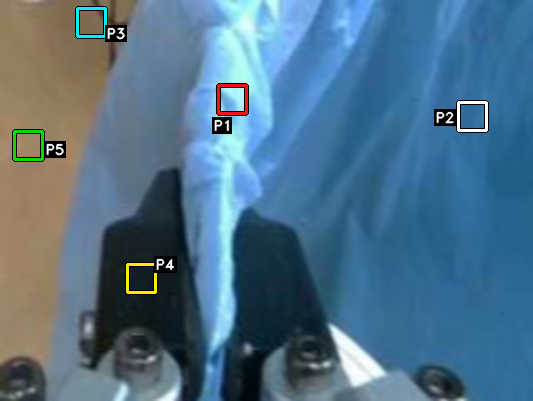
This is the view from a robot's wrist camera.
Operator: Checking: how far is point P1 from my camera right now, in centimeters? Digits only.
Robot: 11.2
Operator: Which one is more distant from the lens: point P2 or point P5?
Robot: point P5
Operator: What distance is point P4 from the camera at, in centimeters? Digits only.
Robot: 9.9
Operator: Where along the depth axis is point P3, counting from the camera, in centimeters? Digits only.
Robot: 112.2
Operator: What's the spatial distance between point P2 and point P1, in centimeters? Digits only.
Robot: 11.7
